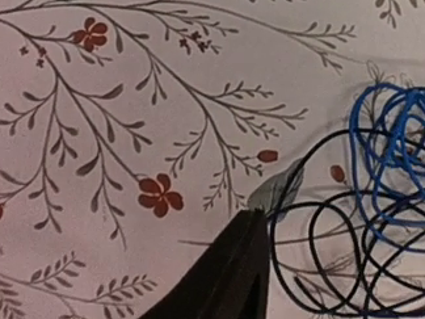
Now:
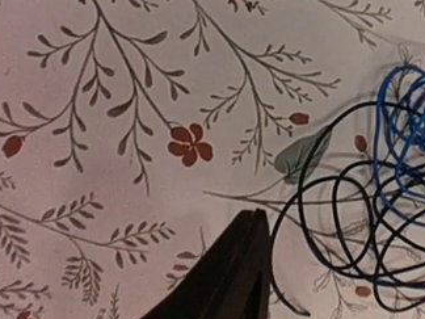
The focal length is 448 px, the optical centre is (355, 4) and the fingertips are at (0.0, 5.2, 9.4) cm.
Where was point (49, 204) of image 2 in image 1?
[35, 265]
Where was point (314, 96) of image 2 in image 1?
[280, 130]
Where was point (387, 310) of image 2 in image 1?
out of view
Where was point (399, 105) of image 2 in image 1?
[374, 130]
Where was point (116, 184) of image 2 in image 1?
[93, 241]
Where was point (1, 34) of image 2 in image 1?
out of view
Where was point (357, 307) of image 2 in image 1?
out of view
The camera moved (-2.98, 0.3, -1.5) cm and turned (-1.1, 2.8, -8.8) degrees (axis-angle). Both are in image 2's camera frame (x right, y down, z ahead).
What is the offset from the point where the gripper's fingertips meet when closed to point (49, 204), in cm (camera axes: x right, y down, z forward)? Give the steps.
Match in image 1: (35, 265)
Lens distortion: too large to triangulate
Estimated depth ≈ 14.2 cm
Right of the camera ≈ -12.6 cm
Down from the camera ≈ 8.2 cm
From the fingertips = (right, down, depth) − fingertips = (-12.6, 8.2, 14.2) − (0.0, 5.2, 9.4) = (-12.6, 3.0, 4.8) cm
Between the fingers? no
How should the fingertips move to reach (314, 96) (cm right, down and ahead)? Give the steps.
Match in image 1: (280, 130)
Lens distortion: small
Corrected for the turn = (280, 130) rotated by (1.1, -2.8, 8.8) degrees = (240, 107)
Parallax in x = 240 − 314 = -74 px
Pixels from centre = 240 − 355 = -115 px
Depth = (focal length × move right − pixels from centre × move ahead) / parallax = (448 × (-2.98) − (-115) × (-1.5)) / (-74) = (-1335.04 − 172.5) / (-74) = -1507.54 / (-74) = 20.4 cm
Right of the camera = (x − centre x) × depth / focal length = (314 − 355) × 20.4 / 448 = -1.9 cm
Down from the camera = (y − centre y) × depth / focal length = (96 − 4) × 20.4 / 448 = 4.2 cm
From the fingertips = (right, down, depth) − fingertips = (-1.9, 4.2, 20.4) − (0.0, 5.2, 9.4) = (-1.9, -1.0, 11.0) cm
Between the fingers? no
